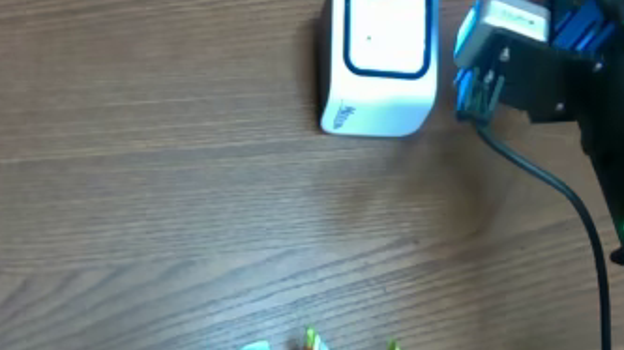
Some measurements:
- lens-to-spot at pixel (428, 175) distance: 54.5 centimetres
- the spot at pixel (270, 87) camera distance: 54.4 centimetres
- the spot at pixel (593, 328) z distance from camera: 52.4 centimetres
